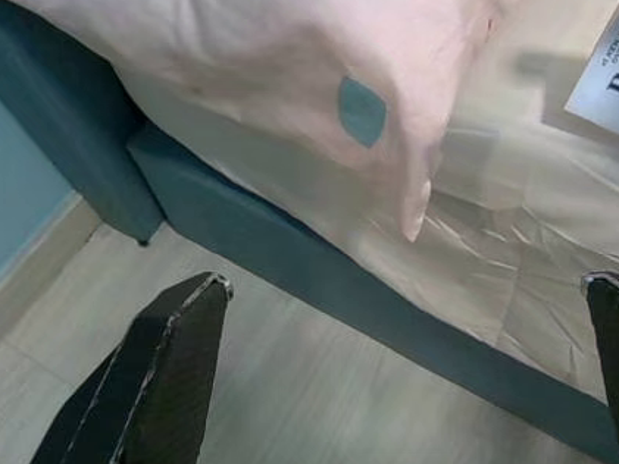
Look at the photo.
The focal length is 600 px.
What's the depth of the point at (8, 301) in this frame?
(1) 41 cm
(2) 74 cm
2
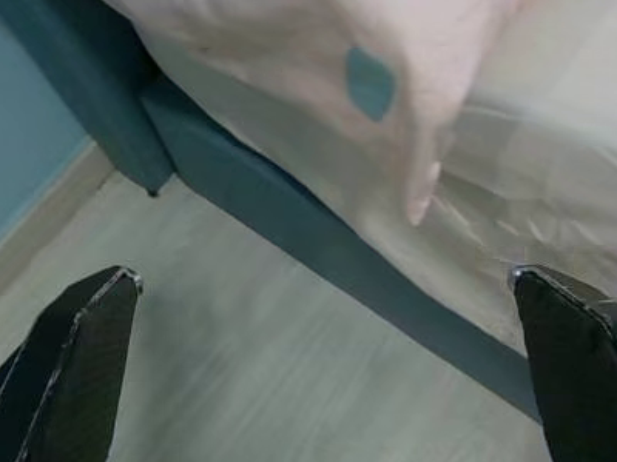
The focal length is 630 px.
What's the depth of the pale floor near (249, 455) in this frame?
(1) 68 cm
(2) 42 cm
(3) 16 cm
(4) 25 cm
1
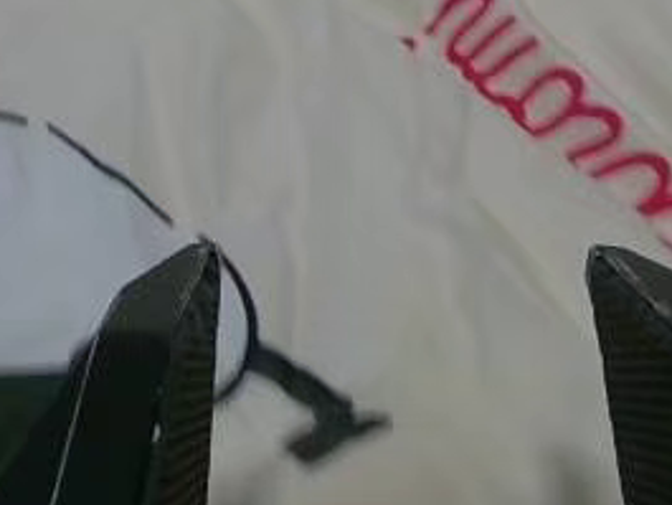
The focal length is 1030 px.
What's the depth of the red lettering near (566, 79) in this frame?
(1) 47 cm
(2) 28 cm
2
